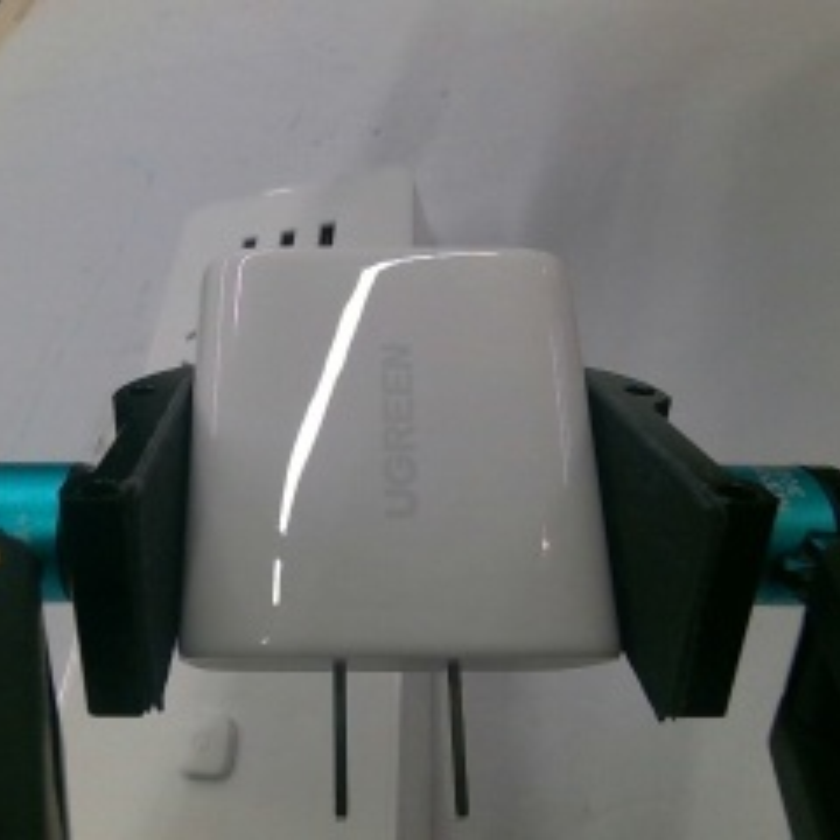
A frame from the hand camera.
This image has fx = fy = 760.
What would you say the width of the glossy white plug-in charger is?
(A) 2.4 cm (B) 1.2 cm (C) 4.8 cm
C
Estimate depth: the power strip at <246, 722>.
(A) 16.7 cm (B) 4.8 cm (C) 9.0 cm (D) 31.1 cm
A
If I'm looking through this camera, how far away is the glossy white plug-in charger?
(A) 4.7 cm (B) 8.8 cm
B
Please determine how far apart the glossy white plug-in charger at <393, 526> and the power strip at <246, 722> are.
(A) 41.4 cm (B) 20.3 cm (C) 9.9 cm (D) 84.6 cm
C
